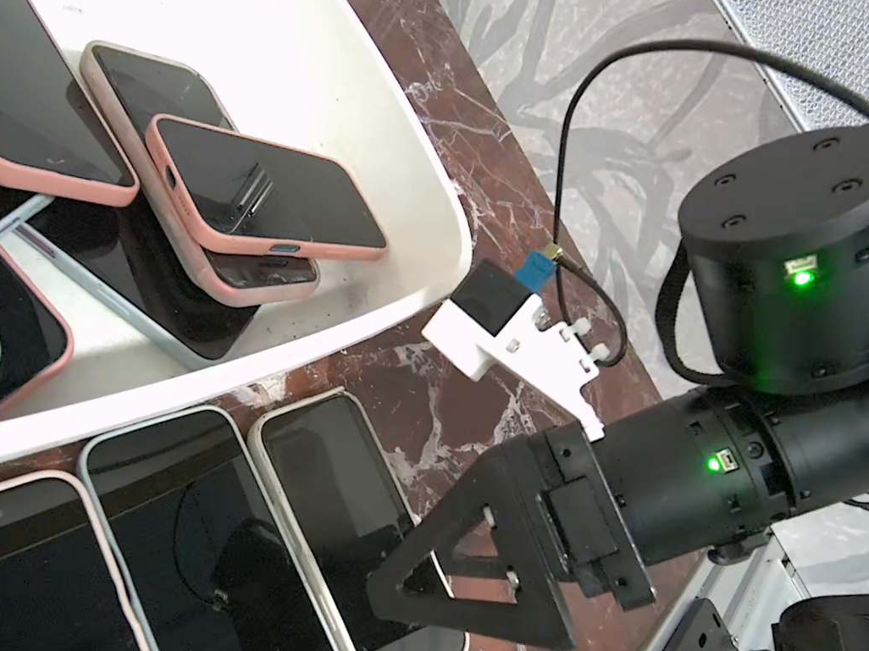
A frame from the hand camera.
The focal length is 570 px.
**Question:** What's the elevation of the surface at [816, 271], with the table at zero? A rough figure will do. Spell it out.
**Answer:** Twenty-two centimetres

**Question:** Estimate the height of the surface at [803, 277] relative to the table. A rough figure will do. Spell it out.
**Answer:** Twenty-two centimetres

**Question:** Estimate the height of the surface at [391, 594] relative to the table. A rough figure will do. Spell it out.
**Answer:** Six centimetres

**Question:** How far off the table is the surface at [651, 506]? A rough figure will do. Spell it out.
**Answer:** Fourteen centimetres

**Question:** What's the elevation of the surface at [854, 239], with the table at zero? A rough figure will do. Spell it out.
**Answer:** Twenty-three centimetres

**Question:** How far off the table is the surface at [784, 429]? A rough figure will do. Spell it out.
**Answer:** Eighteen centimetres

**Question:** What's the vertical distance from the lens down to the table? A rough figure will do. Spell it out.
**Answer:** Twenty-five centimetres

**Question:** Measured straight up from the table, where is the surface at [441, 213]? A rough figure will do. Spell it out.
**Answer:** Seven centimetres

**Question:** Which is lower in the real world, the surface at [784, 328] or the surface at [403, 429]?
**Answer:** The surface at [403, 429]

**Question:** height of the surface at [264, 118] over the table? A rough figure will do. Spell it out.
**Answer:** Zero centimetres

